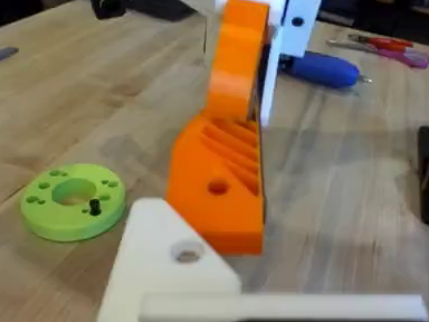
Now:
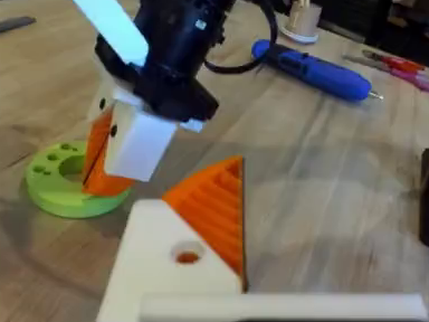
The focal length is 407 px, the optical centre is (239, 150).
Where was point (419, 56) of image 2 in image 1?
[409, 31]
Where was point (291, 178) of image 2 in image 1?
[286, 175]
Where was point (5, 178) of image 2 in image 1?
[1, 213]
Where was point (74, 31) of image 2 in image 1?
[58, 55]
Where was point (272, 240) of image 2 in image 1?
[273, 240]
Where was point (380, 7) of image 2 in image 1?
out of view
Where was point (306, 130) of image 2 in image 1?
[298, 123]
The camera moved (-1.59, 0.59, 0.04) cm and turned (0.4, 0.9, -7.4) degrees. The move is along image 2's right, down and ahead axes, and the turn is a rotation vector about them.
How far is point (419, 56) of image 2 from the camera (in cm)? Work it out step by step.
In image 1: (409, 31)
Lens distortion: small
Without the rotation = (409, 31) rotated by (-0.4, -0.9, 7.4) degrees = (415, 57)
Disparity in x = 415 - 419 = -4 px, too small to triangulate
Estimated depth ≈ 187.5 cm
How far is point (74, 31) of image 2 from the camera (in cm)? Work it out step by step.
In image 1: (58, 55)
Lens distortion: small
Without the rotation = (58, 55) rotated by (-0.4, -0.9, 7.4) degrees = (64, 34)
Disparity in x = 64 - 74 = -10 px
Pixels from centre = 64 - 239 = -175 px
Depth = (focal length * move right - pixels from centre * move ahead) / disparity = (407 * (-1.59) - (-175) * 0.04) / (-10) = (-647.13 - (-7)) / (-10) = -640.13 / (-10) = 64.0 cm
